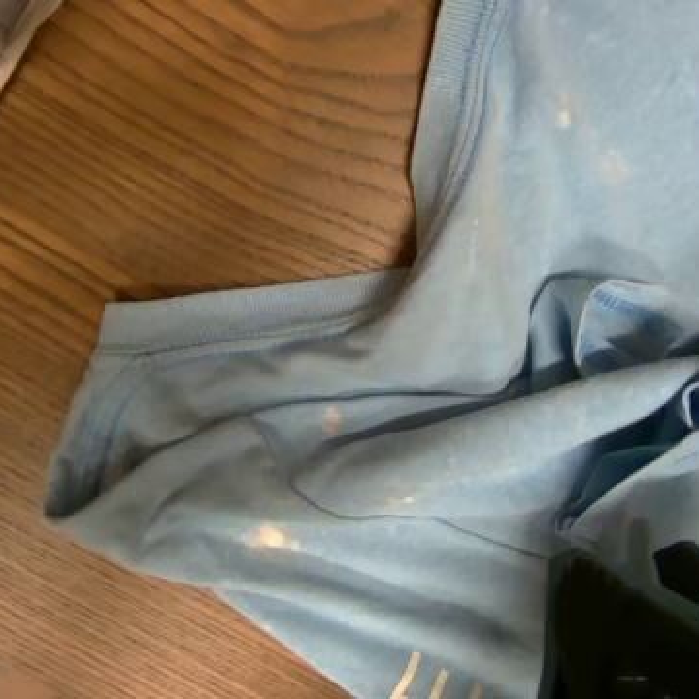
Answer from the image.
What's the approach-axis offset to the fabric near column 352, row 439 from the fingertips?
About 12.1 cm
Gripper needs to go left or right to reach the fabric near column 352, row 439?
Right
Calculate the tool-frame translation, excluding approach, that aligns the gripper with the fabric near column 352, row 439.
3.3 cm right and 5.7 cm down
